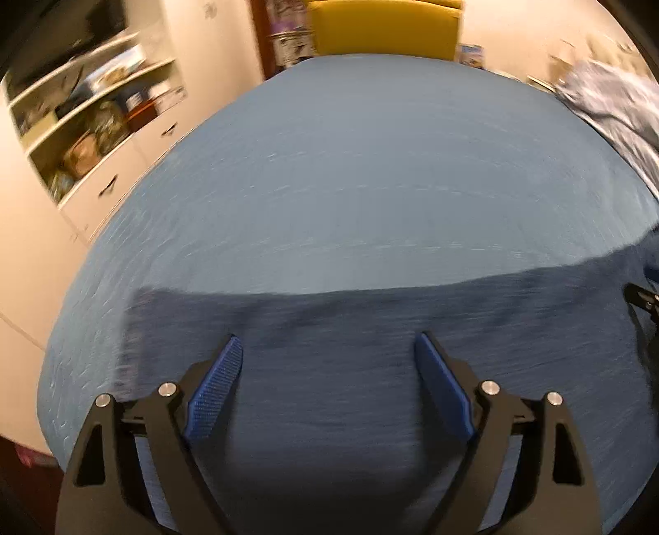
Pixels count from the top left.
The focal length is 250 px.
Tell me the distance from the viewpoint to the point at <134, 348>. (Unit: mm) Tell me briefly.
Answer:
Roughly 121 millimetres from the viewpoint.
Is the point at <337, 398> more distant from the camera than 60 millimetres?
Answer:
yes
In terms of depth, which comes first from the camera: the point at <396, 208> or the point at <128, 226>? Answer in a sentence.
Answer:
The point at <396, 208> is nearer the lens.
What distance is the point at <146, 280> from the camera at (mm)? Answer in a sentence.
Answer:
The camera is 154 millimetres from the point at <146, 280>.
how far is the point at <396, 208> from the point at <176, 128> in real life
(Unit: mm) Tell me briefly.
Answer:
Roughly 1511 millimetres.
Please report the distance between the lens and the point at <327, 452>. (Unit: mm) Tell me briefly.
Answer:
Roughly 87 millimetres.
